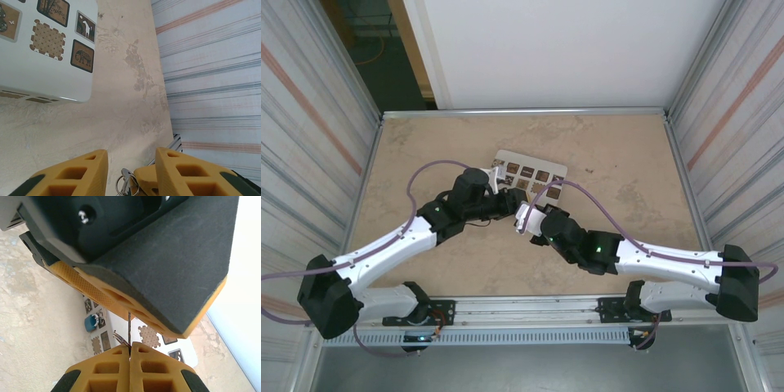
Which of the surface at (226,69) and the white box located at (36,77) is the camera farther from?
Probably the surface at (226,69).
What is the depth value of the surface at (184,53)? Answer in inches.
Estimated at 26 inches.
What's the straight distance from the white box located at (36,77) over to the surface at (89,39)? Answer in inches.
Estimated: 4 inches.
